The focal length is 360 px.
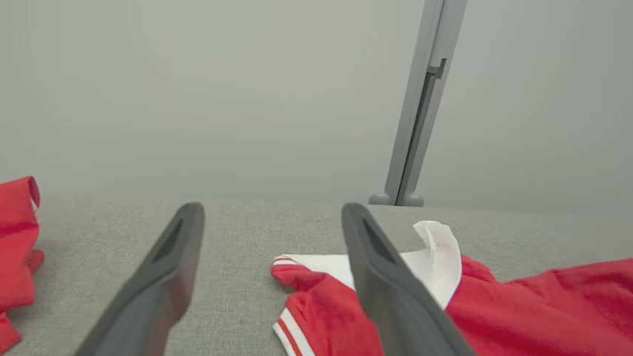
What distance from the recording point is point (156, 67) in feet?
1.980

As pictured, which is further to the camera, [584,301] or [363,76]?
[363,76]

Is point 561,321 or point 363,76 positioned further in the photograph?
point 363,76

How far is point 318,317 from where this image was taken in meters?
0.237

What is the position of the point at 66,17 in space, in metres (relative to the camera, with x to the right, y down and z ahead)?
(-0.411, -0.267, 0.556)

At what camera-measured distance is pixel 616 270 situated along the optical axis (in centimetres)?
28.8

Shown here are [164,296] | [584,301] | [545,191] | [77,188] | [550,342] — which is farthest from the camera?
[545,191]

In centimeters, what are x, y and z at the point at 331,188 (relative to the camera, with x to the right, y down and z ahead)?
(3.0, 2.3, 73.1)

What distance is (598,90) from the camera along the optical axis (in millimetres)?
690

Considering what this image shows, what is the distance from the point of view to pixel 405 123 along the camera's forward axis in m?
0.691

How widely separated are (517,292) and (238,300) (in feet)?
0.655

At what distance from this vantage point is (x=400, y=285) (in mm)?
78

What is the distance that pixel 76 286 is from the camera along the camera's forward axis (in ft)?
0.826

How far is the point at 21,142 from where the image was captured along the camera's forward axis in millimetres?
634

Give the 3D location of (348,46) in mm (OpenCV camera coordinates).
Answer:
(53, -221, 620)

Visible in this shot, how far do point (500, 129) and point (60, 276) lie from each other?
0.728 metres

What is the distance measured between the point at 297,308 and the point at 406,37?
525 millimetres

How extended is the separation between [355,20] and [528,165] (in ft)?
1.476

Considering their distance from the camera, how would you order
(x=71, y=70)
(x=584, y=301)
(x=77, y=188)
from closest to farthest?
(x=584, y=301)
(x=71, y=70)
(x=77, y=188)

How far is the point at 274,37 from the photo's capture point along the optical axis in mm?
602

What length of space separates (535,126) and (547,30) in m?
0.171

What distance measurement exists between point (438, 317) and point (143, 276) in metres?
0.061
